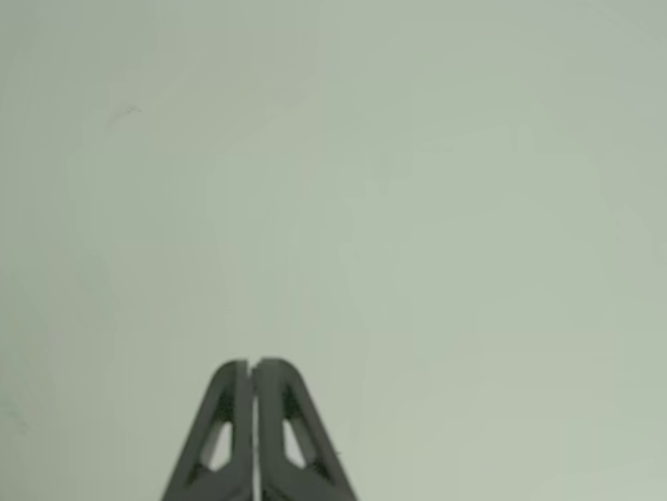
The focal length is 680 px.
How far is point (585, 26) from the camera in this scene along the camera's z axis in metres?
0.612

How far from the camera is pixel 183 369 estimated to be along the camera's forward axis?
0.733 metres

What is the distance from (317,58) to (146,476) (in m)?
0.537

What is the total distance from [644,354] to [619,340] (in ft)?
0.118

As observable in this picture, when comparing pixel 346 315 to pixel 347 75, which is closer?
pixel 347 75

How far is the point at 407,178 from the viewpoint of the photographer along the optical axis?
65.9 centimetres

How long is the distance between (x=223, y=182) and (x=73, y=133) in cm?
14.6

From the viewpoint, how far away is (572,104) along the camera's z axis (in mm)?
640

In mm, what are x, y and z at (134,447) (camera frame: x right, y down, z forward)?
(-242, 241, 779)

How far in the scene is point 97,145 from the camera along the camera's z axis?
61.5cm

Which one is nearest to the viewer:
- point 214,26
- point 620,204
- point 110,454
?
point 214,26

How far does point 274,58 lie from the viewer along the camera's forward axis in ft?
1.965

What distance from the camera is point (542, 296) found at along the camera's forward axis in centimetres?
72.8

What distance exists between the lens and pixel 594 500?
867 mm

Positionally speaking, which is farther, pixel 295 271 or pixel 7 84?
pixel 295 271

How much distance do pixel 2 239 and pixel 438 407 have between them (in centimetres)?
51.5

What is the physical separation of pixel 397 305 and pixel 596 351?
22.7 centimetres

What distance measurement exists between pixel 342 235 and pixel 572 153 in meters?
0.221

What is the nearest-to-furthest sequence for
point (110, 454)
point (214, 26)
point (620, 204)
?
1. point (214, 26)
2. point (620, 204)
3. point (110, 454)

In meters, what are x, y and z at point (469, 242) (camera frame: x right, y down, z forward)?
(0.132, -0.006, 0.694)

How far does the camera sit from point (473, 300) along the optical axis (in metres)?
0.723

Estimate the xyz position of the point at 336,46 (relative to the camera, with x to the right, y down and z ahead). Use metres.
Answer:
(0.001, -0.173, 0.599)
